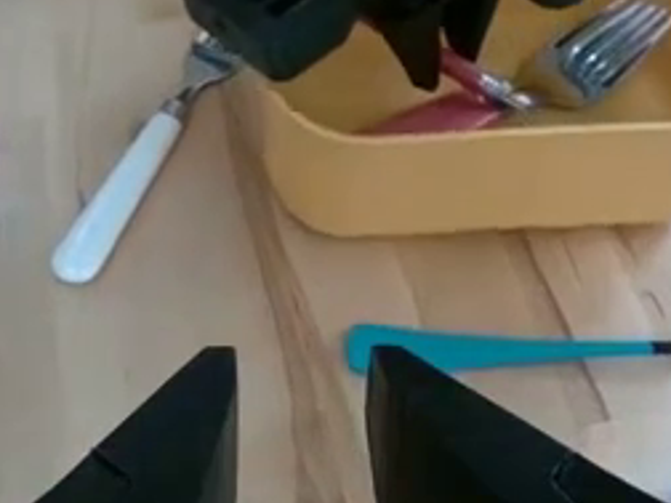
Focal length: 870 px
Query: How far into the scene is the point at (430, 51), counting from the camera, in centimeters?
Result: 32.6 centimeters
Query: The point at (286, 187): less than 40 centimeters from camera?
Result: Yes
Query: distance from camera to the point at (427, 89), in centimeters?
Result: 35.4 centimeters
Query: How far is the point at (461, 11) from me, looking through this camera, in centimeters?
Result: 34.1 centimeters
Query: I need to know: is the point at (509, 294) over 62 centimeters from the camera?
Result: No
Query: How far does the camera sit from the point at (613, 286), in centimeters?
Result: 35.0 centimeters
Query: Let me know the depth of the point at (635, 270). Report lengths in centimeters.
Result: 35.5 centimeters
